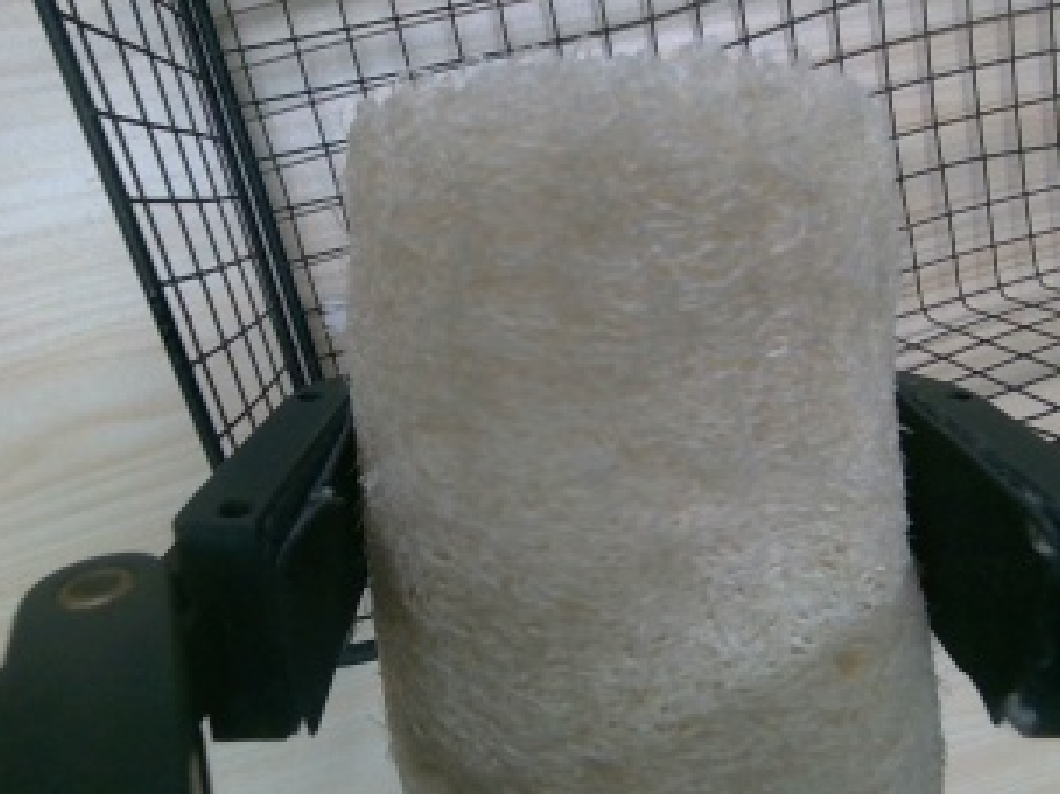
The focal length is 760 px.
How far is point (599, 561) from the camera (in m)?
0.068
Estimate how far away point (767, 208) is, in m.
0.065
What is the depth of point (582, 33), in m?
0.197
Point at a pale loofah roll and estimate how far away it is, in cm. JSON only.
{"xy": [652, 627], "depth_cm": 6.8}
